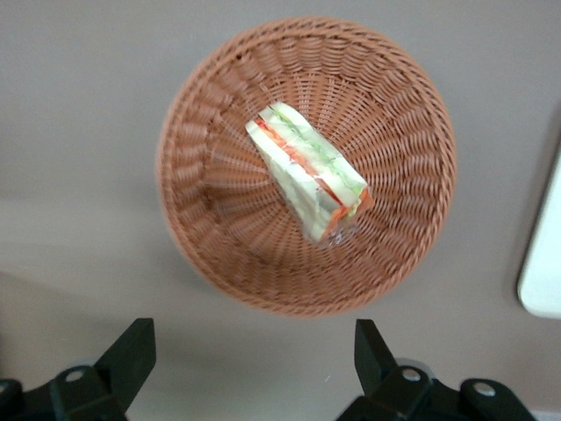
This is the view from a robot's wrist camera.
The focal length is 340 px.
what move, relative to the hand itself, reaches the reddish-brown wicker basket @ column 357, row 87
A: left 0.09 m, then up 0.15 m, then forward 0.22 m B: left 0.09 m, then down 0.15 m, then forward 0.22 m C: right 0.09 m, then up 0.15 m, then forward 0.22 m D: right 0.09 m, then down 0.15 m, then forward 0.22 m
C
